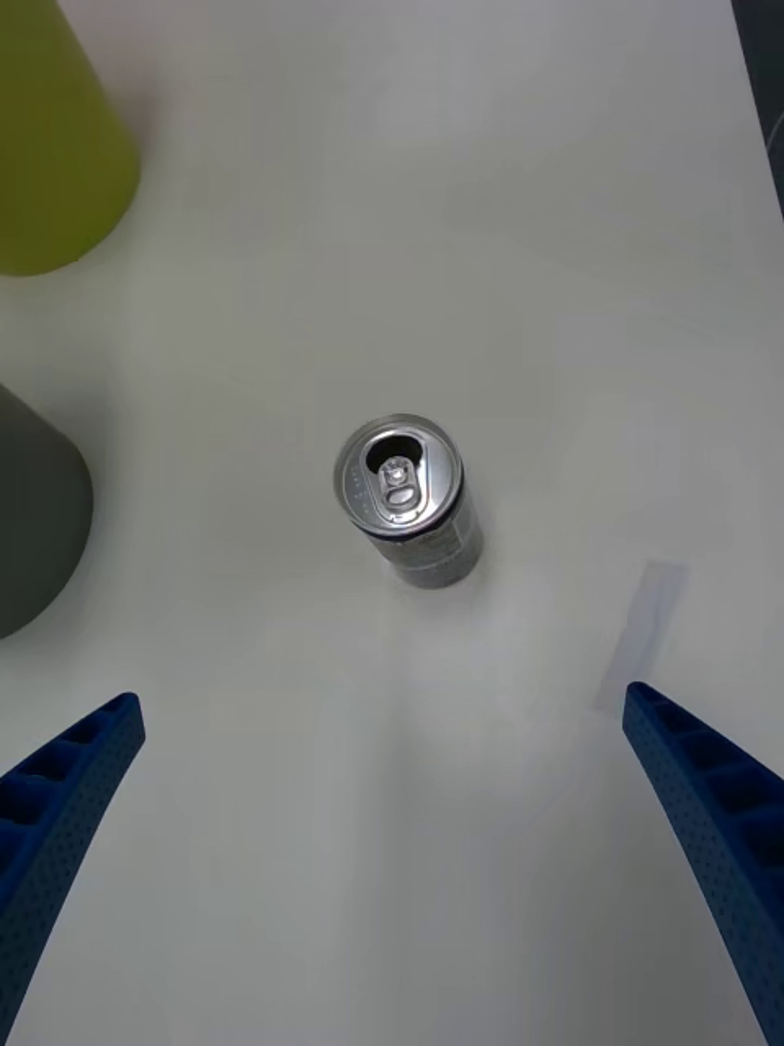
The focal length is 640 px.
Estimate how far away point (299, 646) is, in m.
0.351
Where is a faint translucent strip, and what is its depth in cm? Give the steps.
Position in the image: (652, 628)
Opposite edges: (611, 713), (669, 562)
Size in pixels = sqrt((669 - 611)^2 + (713 - 562)^2) = 162 px
Real size ≈ 8.1 cm
Distance from the camera = focal length * real size / size in pixels = 640 * 8.1 / 162 = 32.0 cm
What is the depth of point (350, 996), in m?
0.297
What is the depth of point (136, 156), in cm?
48.7
